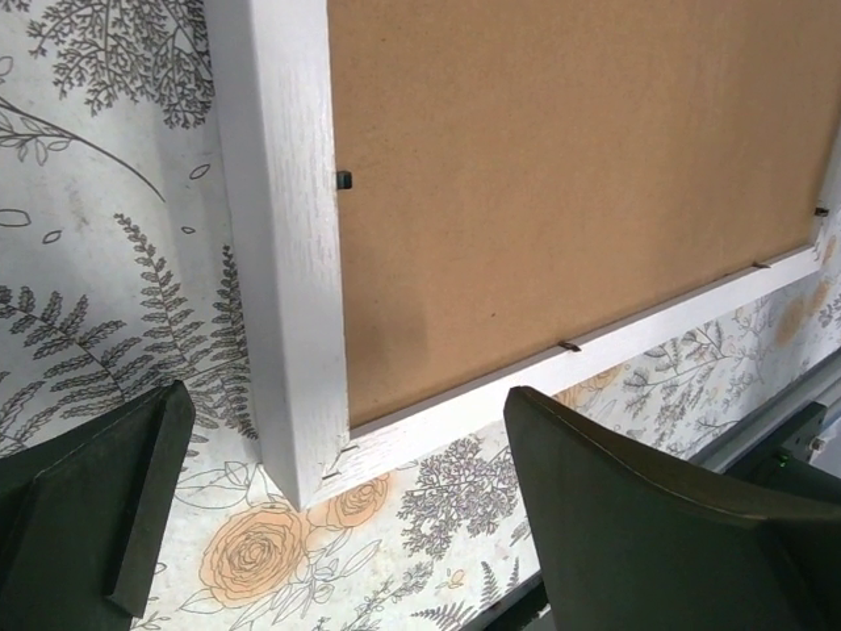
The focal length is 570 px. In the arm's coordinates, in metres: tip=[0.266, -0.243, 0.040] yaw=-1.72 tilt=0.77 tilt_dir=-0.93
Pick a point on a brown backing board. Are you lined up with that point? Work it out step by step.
Brown backing board: pixel (585, 141)
Going straight down, the gripper lands at: (337, 387)
Gap right in the image: about 0.109 m
Gap up in the image: about 0.060 m
Image right, in the arm's axes = (cos(yaw), sin(yaw)) = (cos(-1.72), sin(-1.72)) = (-0.149, -0.989)
Image up, in the arm's axes = (-sin(yaw), cos(yaw)) = (0.989, -0.149)
Move = gap right * image right + gap up * image up = 0.109 * (-0.149, -0.989) + 0.060 * (0.989, -0.149) = (0.043, -0.117) m
Target = tip + move = (0.266, -0.243) + (0.043, -0.117) = (0.309, -0.360) m
Length of the move = sqrt(0.043^2 + (-0.117)^2) = 0.125 m
Lined up (within 0.02 m)? 0.125 >= 0.02, so no
